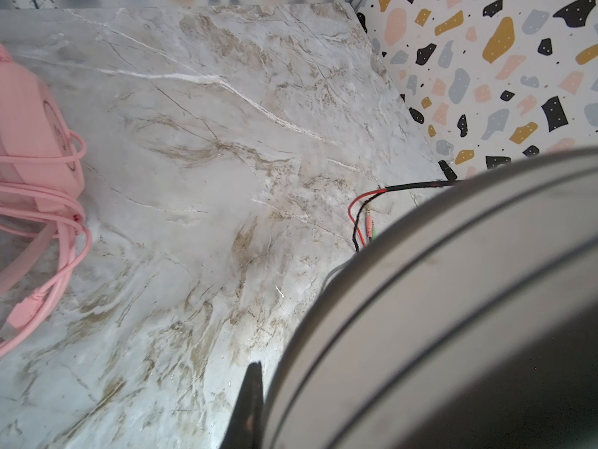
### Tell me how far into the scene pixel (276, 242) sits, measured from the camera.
33.4 centimeters.

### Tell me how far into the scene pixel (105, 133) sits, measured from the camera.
26.0 centimeters.

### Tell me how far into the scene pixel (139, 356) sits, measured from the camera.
22.2 centimeters.

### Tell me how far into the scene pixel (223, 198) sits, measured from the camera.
31.1 centimeters.

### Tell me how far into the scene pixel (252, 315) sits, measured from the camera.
29.0 centimeters.

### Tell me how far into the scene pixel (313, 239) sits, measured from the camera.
36.6 centimeters.

